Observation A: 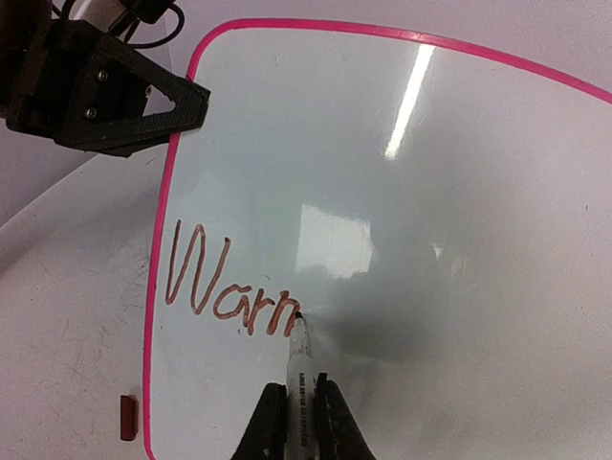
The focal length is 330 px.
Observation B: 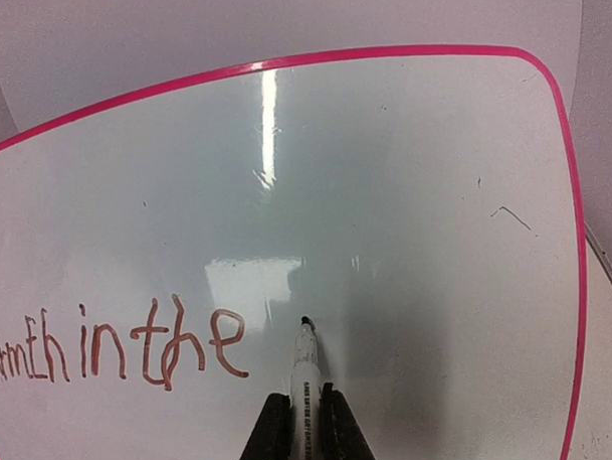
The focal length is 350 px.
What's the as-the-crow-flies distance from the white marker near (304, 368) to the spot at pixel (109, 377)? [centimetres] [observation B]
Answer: 12.7 cm
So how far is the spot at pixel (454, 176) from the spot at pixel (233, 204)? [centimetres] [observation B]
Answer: 9.9 cm
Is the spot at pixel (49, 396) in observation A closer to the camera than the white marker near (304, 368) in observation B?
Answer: No
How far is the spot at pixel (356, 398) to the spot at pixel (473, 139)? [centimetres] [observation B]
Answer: 13.0 cm
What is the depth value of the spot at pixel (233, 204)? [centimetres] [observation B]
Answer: 15.0 cm
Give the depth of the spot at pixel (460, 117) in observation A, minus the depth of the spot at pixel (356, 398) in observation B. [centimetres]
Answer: -2.0 cm
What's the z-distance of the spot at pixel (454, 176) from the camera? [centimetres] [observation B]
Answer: 14.4 cm
